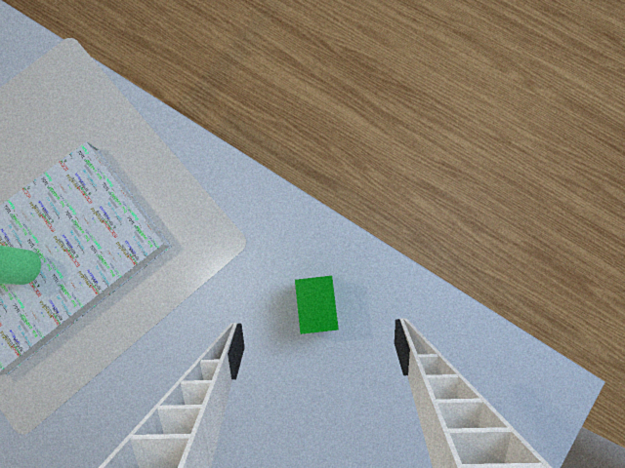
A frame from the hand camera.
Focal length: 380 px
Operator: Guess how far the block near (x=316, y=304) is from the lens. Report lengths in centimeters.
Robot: Maybe 39.8 cm.
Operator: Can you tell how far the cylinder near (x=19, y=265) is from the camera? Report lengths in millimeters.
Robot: It's about 405 mm away.
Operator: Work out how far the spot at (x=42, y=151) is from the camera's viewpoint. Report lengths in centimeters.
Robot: Its depth is about 48.8 cm.
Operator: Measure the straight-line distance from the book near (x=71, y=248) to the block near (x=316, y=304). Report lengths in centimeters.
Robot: My estimate is 29.1 cm.
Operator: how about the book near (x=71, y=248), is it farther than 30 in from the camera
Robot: No.
